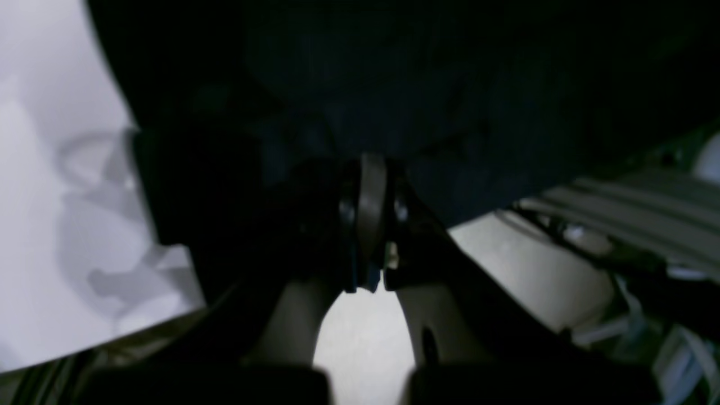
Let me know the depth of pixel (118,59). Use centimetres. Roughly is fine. around 16 centimetres
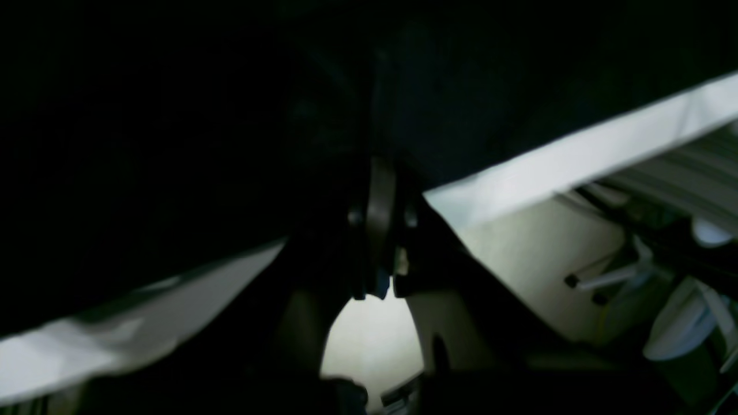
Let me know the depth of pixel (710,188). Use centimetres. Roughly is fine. around 27 centimetres
